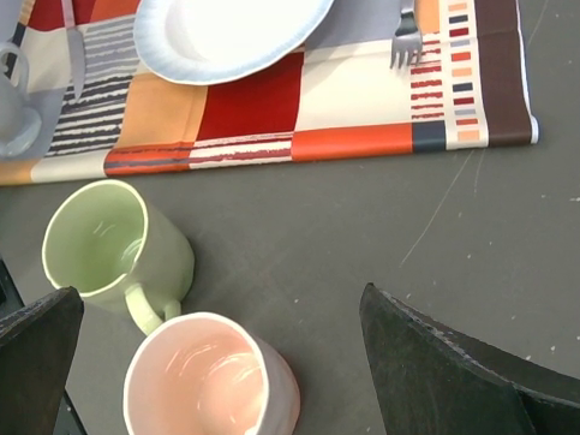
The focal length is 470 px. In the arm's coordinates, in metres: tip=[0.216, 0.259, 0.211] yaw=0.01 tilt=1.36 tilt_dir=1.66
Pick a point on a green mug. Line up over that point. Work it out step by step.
Green mug: pixel (111, 248)
Going straight down, the gripper lands at: (325, 390)
Offset right in the image ≈ -0.163 m
Offset up in the image ≈ 0.117 m
Image right, in the arm's axes = (cos(yaw), sin(yaw)) = (cos(0.01), sin(0.01)) = (1.000, 0.010)
Image up, in the arm's axes = (-sin(yaw), cos(yaw)) = (-0.010, 1.000)
Move = offset right * image right + offset up * image up = -0.163 * (1.000, 0.010) + 0.117 * (-0.010, 1.000) = (-0.164, 0.115) m
Target = tip + move = (0.216, 0.259) + (-0.164, 0.115) = (0.052, 0.374) m
Length of the move = sqrt((-0.164)^2 + 0.115^2) = 0.200 m
Lined up already (within 0.02 m)? 0.200 >= 0.02, so no
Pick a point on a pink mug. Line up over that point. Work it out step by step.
Pink mug: pixel (210, 393)
Going straight down, the gripper lands at: (325, 390)
Offset right in the image ≈ -0.080 m
Offset up in the image ≈ 0.001 m
Image right, in the arm's axes = (cos(yaw), sin(yaw)) = (cos(0.01), sin(0.01)) = (1.000, 0.010)
Image up, in the arm's axes = (-sin(yaw), cos(yaw)) = (-0.010, 1.000)
Move = offset right * image right + offset up * image up = -0.080 * (1.000, 0.010) + 0.001 * (-0.010, 1.000) = (-0.080, 0.000) m
Target = tip + move = (0.216, 0.259) + (-0.080, 0.000) = (0.136, 0.259) m
Length of the move = sqrt((-0.080)^2 + 0.000^2) = 0.080 m
Lined up already (within 0.02 m)? 0.080 >= 0.02, so no
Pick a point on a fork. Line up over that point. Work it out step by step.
Fork: pixel (407, 39)
Going straight down, the gripper lands at: (325, 390)
Offset right in the image ≈ 0.098 m
Offset up in the image ≈ 0.277 m
Image right, in the arm's axes = (cos(yaw), sin(yaw)) = (cos(0.01), sin(0.01)) = (1.000, 0.010)
Image up, in the arm's axes = (-sin(yaw), cos(yaw)) = (-0.010, 1.000)
Move = offset right * image right + offset up * image up = 0.098 * (1.000, 0.010) + 0.277 * (-0.010, 1.000) = (0.095, 0.278) m
Target = tip + move = (0.216, 0.259) + (0.095, 0.278) = (0.311, 0.537) m
Length of the move = sqrt(0.095^2 + 0.278^2) = 0.294 m
Lined up already (within 0.02 m)? 0.294 >= 0.02, so no
